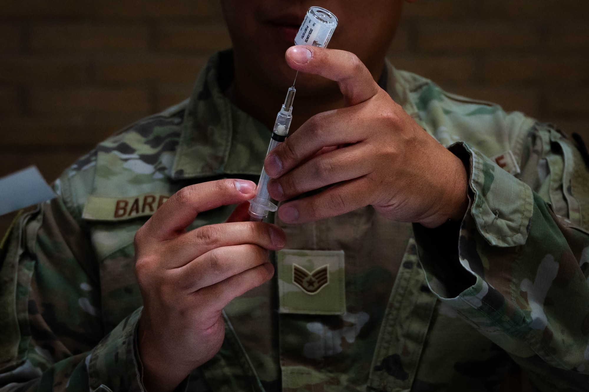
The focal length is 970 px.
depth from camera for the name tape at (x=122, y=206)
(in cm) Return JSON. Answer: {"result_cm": 86.6}
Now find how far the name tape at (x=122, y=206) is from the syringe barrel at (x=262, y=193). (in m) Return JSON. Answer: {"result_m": 0.211}
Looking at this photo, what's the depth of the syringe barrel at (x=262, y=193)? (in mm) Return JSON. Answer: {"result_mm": 701}
